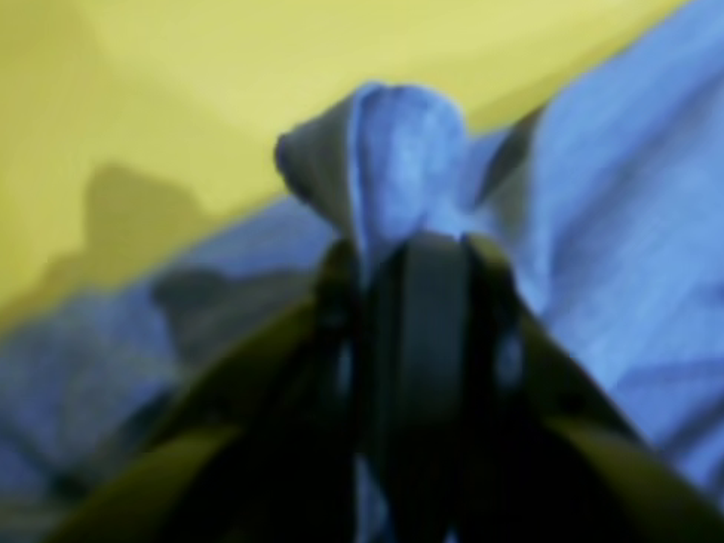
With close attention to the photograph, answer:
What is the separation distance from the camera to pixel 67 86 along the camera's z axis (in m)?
0.207

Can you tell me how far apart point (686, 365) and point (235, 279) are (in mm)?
140

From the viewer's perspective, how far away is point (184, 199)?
21.1cm

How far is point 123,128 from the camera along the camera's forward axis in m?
0.209

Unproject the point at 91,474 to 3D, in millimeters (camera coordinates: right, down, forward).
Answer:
(-61, 46, 182)

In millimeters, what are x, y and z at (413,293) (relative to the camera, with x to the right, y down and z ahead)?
(6, 3, 101)

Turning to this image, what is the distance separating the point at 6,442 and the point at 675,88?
0.221m

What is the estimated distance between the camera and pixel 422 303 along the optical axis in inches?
3.95

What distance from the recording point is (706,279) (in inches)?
9.62

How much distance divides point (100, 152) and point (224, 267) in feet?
0.137

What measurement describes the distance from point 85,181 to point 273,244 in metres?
0.048

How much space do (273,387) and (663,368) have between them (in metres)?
0.181

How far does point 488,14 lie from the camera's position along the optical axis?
0.248m

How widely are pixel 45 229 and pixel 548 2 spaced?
16.4 centimetres

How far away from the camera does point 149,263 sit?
8.10 inches

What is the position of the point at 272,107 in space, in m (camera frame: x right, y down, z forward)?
(-0.024, -0.044, 0.222)

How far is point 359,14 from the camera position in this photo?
23.4 centimetres

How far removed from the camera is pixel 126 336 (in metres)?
0.196
